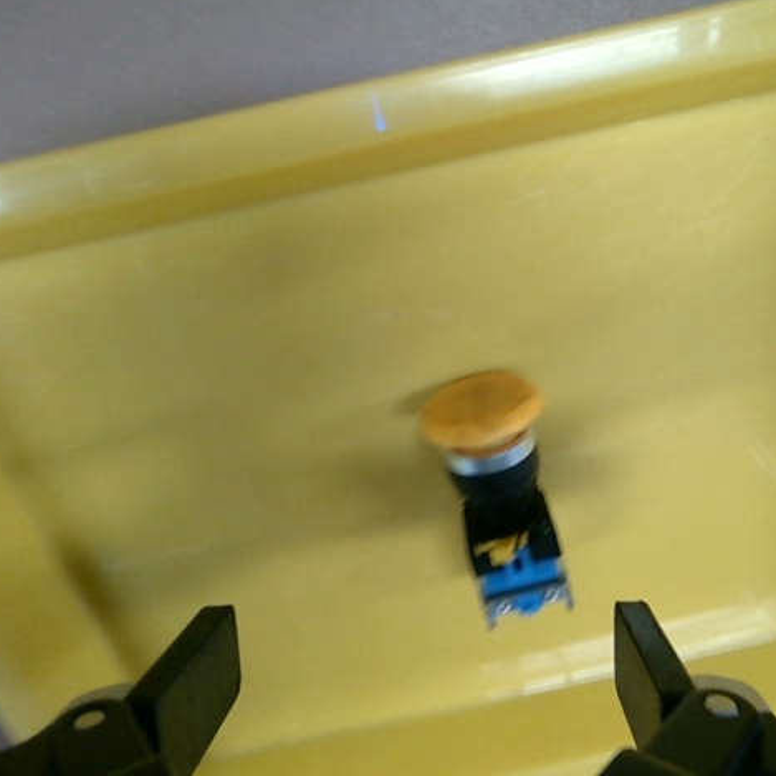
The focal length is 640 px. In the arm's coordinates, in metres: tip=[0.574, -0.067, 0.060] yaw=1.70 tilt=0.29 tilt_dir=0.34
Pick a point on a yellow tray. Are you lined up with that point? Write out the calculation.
Yellow tray: pixel (713, 220)
Where the gripper would land: (423, 478)
Error right in the picture ≈ 0.093 m
Error up in the picture ≈ 0.088 m
Picture right, in the arm's axes = (cos(yaw), sin(yaw)) = (cos(1.70), sin(1.70)) = (-0.129, 0.992)
Picture up, in the arm's axes = (-sin(yaw), cos(yaw)) = (-0.992, -0.129)
Move = error right × picture right + error up × picture up = 0.093 × (-0.129, 0.992) + 0.088 × (-0.992, -0.129) = (-0.099, 0.081) m
Goal = tip + move = (0.574, -0.067) + (-0.099, 0.081) = (0.475, 0.014) m
Distance to move = √((-0.099)² + 0.081²) = 0.128 m
Lined up (within 0.02 m)? 0.128 ≥ 0.02, so no
